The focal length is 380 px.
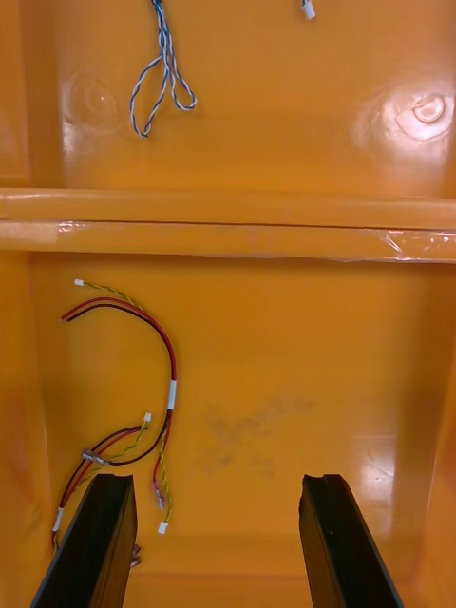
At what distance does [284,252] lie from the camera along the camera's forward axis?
191 mm

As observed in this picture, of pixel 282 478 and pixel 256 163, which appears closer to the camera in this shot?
pixel 256 163

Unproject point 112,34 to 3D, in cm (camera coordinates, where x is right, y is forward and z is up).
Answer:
(-6.5, 22.5, 16.4)

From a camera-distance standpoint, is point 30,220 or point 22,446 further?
point 22,446

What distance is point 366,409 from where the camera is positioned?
0.922 ft

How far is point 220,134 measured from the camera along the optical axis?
23.8 cm

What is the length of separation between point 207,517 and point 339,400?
0.142 meters

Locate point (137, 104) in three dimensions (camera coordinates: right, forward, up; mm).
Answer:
(-52, 233, 125)

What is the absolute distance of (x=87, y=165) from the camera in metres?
0.242

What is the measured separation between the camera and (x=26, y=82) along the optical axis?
0.759 feet

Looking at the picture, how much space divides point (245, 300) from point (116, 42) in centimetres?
18.0

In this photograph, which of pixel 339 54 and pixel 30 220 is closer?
pixel 30 220

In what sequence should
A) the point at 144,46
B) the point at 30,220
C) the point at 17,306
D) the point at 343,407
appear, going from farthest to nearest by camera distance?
the point at 343,407 > the point at 17,306 > the point at 144,46 > the point at 30,220

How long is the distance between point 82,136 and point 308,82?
146 millimetres

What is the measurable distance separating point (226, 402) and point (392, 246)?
0.519 feet

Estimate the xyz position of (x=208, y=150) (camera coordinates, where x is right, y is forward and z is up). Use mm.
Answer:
(-7, 240, 98)

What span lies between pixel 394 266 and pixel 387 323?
0.041m

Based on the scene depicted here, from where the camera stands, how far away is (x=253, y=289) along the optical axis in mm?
260

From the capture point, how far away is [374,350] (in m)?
0.271

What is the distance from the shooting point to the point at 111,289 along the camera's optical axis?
259 mm

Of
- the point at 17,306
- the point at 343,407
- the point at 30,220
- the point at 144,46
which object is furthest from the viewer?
the point at 343,407

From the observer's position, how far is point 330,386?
0.907 feet

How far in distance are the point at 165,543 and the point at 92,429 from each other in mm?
116
